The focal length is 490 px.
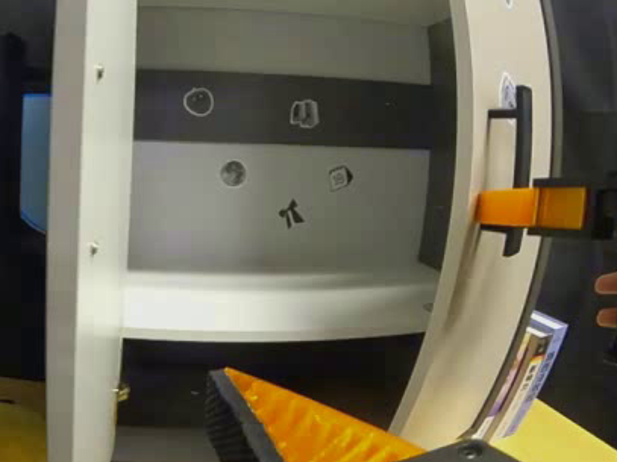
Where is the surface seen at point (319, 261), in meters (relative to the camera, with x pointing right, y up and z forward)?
(0.020, -0.056, 0.812)

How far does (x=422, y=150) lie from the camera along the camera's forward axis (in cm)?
82.8

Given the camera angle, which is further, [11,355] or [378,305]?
[11,355]

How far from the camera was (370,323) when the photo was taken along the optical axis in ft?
1.873

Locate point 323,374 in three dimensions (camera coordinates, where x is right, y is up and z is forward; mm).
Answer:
(47, -288, 849)

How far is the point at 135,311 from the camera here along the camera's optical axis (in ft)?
1.772

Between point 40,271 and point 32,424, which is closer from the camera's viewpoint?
point 32,424

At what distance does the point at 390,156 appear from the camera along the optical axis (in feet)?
2.662

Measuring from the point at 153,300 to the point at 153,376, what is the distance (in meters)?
0.195

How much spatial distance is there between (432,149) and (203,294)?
466 millimetres

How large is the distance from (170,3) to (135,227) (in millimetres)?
400

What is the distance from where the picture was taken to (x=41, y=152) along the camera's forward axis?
807mm

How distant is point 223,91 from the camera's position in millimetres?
704

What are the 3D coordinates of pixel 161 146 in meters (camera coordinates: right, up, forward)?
(-0.219, 0.145, 0.693)

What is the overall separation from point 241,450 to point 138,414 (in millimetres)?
546

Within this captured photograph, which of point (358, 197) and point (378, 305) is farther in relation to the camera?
point (358, 197)

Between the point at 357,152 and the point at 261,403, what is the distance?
68.9 centimetres

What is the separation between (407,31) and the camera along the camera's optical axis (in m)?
0.779

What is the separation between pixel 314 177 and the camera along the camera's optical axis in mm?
778

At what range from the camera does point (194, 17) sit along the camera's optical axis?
66.6 centimetres

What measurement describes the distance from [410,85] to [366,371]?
0.562 metres
